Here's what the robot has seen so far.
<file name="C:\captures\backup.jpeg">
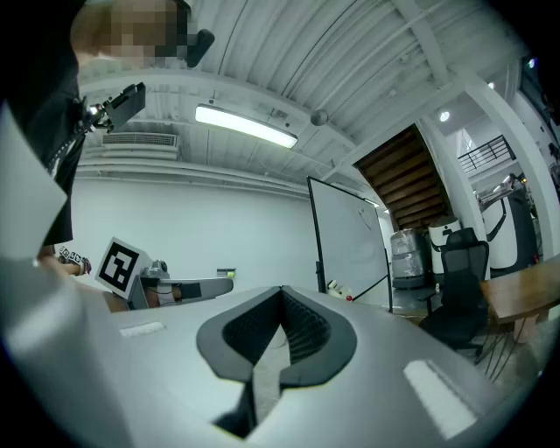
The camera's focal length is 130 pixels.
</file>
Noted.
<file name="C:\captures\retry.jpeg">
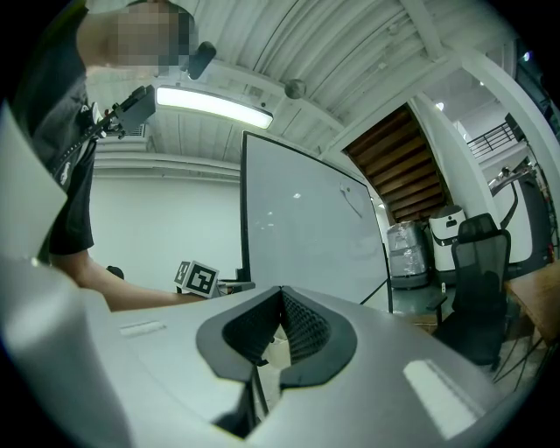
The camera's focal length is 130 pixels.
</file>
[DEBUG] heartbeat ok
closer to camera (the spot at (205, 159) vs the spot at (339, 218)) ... The spot at (339, 218).
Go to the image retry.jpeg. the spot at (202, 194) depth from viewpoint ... 202 cm.
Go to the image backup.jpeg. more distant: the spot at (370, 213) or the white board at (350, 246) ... The spot at (370, 213).
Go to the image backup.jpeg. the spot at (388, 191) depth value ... 220 cm.
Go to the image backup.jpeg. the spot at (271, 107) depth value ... 131 cm.
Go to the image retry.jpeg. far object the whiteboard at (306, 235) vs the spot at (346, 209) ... The spot at (346, 209).
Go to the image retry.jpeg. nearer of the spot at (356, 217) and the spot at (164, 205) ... The spot at (356, 217).
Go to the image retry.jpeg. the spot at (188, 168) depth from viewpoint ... 166 cm.
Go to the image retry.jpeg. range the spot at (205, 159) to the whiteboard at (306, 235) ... 194 cm.
